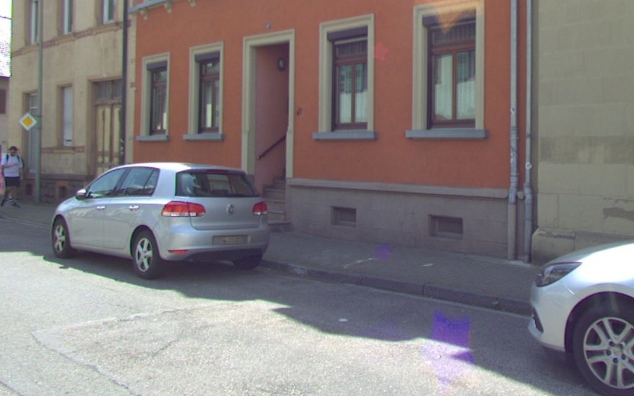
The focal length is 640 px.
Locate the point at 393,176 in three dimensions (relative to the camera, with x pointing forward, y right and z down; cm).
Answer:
(1066, 128, -35)

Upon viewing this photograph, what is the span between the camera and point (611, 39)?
7.61 metres

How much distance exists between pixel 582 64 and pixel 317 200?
5564 millimetres

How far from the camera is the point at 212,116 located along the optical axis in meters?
14.8

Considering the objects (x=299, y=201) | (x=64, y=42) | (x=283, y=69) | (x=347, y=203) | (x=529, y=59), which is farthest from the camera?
(x=64, y=42)

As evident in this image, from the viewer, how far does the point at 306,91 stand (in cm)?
1214

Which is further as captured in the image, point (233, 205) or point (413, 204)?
point (413, 204)

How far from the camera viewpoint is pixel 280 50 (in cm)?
1402

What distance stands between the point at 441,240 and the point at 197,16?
8312 millimetres

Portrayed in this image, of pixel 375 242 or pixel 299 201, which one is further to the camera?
pixel 299 201

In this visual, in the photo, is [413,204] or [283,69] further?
[283,69]

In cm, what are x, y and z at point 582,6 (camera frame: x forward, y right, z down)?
(789, 343, -239)

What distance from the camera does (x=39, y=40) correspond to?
21.1m

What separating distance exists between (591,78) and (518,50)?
124cm

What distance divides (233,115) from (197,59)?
193 centimetres

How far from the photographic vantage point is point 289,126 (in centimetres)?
1255

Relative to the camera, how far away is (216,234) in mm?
8342

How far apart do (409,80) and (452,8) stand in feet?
4.40

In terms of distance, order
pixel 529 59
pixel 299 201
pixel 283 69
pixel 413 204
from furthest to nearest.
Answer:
pixel 283 69 > pixel 299 201 > pixel 413 204 > pixel 529 59

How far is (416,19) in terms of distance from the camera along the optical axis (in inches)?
399

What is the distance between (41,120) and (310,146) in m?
12.3

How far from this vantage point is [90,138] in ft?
63.0

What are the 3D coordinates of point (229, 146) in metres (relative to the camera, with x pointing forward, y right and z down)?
(14.08, -1.85, -1.09)
